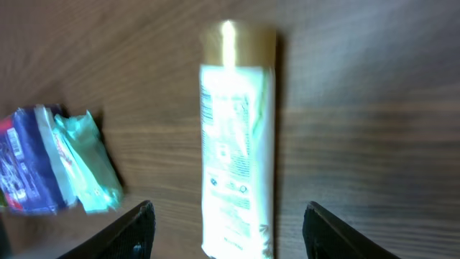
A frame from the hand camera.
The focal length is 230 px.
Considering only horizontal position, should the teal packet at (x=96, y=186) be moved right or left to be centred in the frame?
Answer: right
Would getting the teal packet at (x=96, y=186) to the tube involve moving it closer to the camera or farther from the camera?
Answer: closer
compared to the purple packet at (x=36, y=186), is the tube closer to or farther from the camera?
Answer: closer
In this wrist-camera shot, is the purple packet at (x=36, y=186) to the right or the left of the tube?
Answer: left
